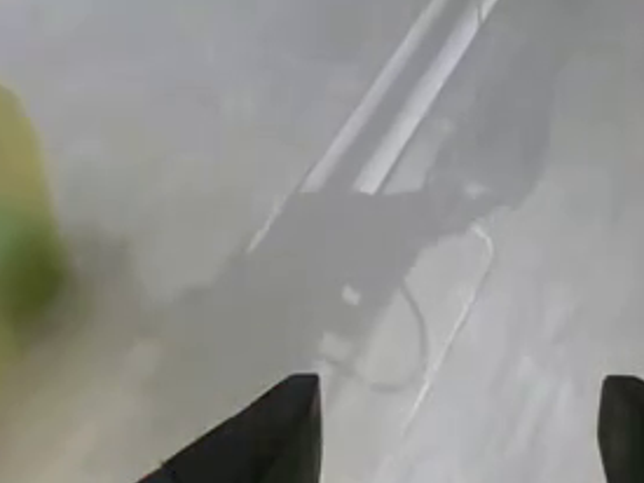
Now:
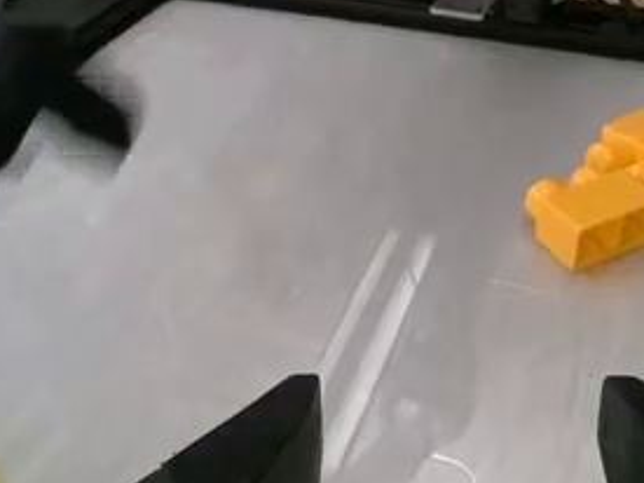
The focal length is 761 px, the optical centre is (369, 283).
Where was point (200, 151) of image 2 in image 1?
out of view
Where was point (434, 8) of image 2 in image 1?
out of view
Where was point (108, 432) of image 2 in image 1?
[161, 119]
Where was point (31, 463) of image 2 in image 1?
[72, 141]
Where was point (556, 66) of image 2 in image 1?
out of view
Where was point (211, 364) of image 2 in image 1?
[286, 58]
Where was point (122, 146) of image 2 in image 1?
moved
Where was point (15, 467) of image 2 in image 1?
[53, 143]
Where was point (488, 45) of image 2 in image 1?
out of view
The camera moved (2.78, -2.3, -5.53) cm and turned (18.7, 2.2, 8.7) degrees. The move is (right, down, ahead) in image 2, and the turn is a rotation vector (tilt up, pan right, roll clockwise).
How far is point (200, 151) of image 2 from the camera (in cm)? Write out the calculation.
In image 1: out of view, so can't triangulate
Depth by eye: about 56.4 cm
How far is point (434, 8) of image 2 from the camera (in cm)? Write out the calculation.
In image 1: out of view, so can't triangulate
Depth by eye: about 70.4 cm
